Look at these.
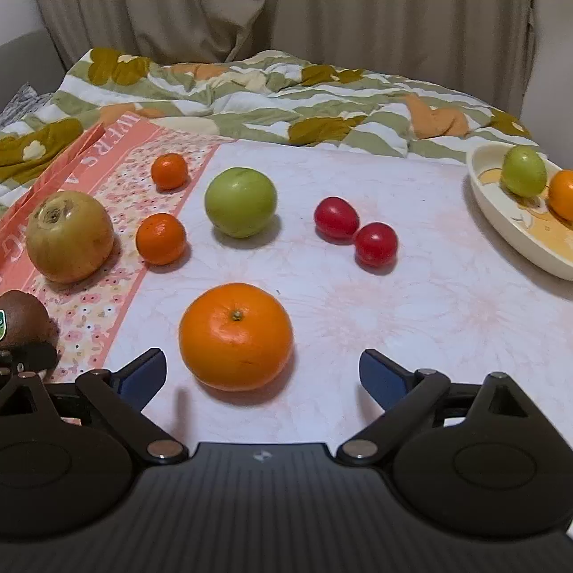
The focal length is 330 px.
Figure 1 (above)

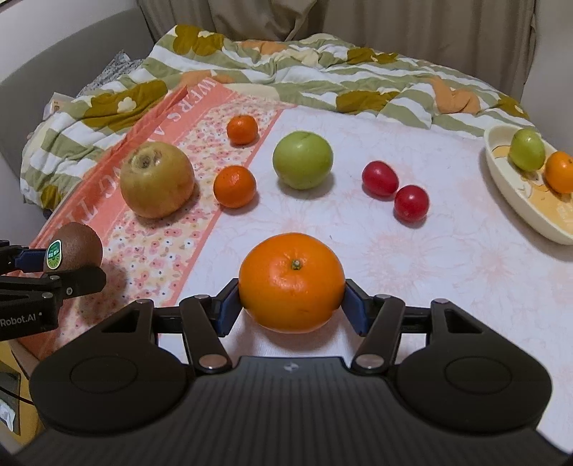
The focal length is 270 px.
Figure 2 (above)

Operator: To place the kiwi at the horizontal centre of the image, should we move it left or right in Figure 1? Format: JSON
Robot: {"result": "right"}
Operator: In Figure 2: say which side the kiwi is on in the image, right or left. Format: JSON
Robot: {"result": "left"}
